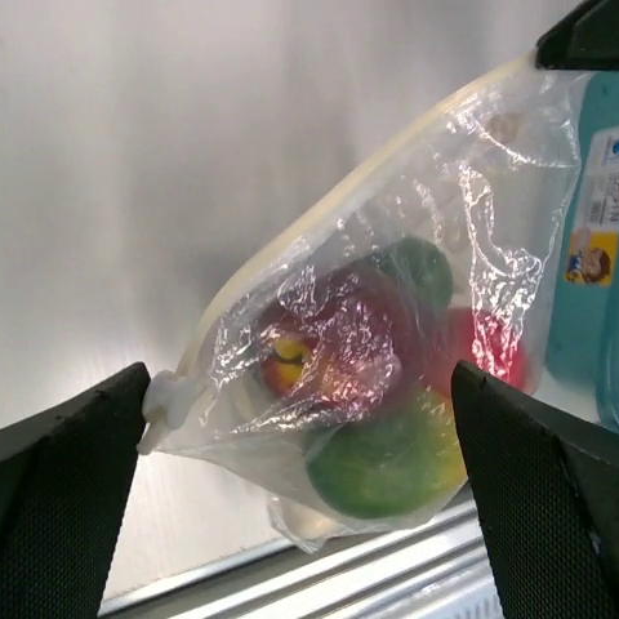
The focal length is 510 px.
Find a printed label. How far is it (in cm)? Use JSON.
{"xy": [613, 154], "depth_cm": 38.5}
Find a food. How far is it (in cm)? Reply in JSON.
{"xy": [377, 470], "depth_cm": 24.6}
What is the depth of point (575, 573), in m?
0.08
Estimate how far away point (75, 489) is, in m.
0.10
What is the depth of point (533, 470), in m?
0.10
